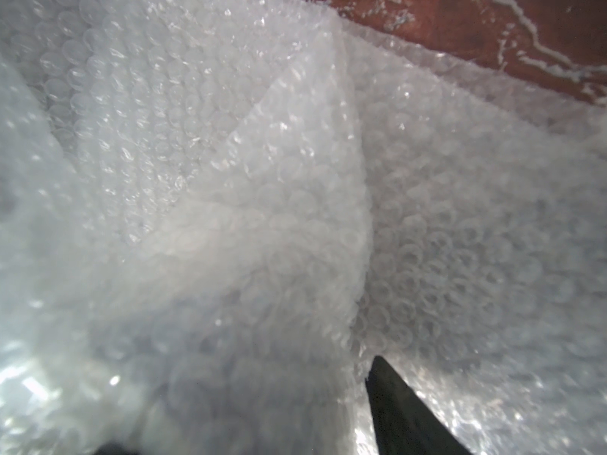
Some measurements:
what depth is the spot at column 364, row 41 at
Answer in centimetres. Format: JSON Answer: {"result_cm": 12}
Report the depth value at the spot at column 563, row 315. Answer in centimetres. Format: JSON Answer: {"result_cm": 10}
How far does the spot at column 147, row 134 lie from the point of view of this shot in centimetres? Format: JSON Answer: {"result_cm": 11}
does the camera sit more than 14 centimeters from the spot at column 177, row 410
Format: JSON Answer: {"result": false}
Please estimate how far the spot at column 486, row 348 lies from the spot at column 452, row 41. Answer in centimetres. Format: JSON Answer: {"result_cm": 12}
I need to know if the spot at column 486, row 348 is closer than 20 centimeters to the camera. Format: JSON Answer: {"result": true}
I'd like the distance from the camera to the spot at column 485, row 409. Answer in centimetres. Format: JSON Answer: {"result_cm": 11}
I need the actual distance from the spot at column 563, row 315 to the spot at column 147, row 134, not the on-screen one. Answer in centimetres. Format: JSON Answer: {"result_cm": 18}
